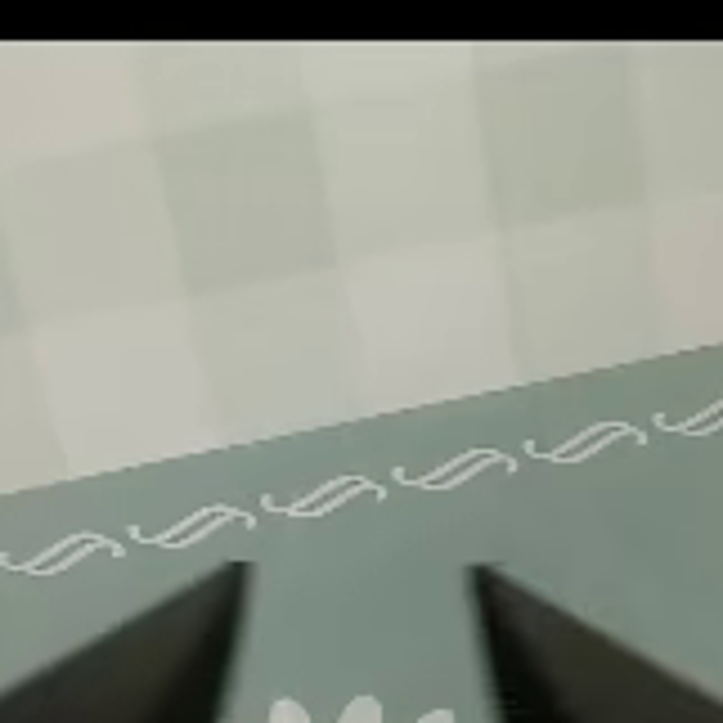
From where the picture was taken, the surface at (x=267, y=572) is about 289 mm away.
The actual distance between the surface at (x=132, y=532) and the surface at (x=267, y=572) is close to 37 mm.
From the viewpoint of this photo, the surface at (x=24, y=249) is 272 mm away.
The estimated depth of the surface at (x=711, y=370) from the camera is 288 mm.
